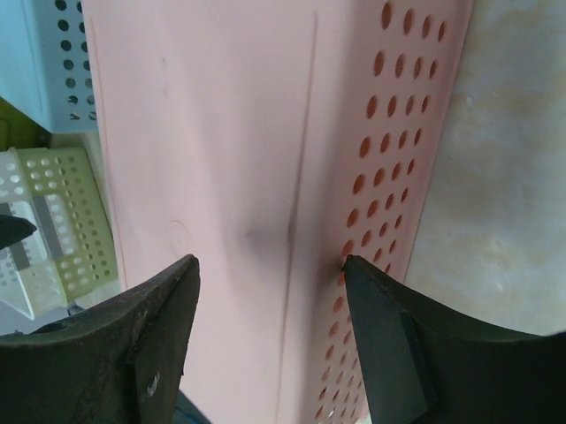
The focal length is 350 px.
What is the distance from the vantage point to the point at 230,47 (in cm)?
13.0

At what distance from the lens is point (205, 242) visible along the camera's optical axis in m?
0.179

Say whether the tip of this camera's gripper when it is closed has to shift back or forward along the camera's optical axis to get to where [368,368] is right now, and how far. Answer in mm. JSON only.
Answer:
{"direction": "back", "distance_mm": 35}

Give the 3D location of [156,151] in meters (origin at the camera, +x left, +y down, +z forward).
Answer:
(0.070, -0.035, 0.190)

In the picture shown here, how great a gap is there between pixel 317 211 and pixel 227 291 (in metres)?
0.078

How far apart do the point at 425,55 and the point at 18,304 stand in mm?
584

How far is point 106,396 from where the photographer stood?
6.7 centimetres

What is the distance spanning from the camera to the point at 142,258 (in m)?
0.240

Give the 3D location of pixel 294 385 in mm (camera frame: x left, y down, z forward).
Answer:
(-6, 79, 160)

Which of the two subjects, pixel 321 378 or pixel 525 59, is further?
pixel 321 378

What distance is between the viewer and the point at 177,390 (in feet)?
0.379

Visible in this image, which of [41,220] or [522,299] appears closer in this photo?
[522,299]

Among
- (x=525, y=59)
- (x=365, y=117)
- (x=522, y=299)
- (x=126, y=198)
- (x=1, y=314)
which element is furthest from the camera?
(x=1, y=314)

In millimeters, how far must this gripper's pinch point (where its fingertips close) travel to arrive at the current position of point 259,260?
7

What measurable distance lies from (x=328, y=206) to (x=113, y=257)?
0.452 m

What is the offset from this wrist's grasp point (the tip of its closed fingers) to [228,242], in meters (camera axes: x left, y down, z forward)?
(0.022, -0.007, 0.015)

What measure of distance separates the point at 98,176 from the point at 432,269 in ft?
1.430

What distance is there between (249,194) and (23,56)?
28.6cm

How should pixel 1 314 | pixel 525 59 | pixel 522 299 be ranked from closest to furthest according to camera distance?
1. pixel 525 59
2. pixel 522 299
3. pixel 1 314

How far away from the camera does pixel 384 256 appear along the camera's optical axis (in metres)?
0.170

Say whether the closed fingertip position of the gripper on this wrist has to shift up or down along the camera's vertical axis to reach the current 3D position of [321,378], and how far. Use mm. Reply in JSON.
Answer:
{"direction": "down", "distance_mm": 59}

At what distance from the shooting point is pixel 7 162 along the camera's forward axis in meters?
0.391

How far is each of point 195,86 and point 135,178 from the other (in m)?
0.091

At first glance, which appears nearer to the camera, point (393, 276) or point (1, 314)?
point (393, 276)

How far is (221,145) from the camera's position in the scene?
0.149 metres

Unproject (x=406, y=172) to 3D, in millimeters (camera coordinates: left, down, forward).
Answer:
(-56, -19, 156)

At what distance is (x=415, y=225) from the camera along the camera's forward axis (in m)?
0.186
